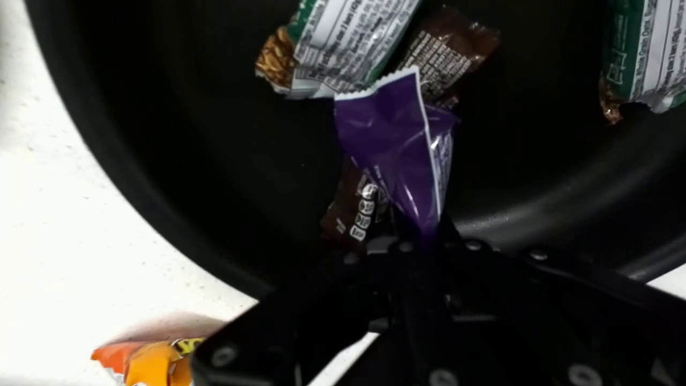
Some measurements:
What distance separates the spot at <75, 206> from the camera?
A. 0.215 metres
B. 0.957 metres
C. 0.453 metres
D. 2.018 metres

A. 0.215 metres

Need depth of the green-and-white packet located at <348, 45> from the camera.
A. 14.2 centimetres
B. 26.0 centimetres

A. 14.2 centimetres

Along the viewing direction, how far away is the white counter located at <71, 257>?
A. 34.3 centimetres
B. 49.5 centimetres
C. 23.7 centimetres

C. 23.7 centimetres

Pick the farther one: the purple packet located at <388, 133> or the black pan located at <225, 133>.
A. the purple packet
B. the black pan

B. the black pan

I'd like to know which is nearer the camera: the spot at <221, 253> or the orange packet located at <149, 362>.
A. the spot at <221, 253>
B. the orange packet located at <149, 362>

A. the spot at <221, 253>

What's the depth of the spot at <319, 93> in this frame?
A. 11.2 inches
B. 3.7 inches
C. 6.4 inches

C. 6.4 inches

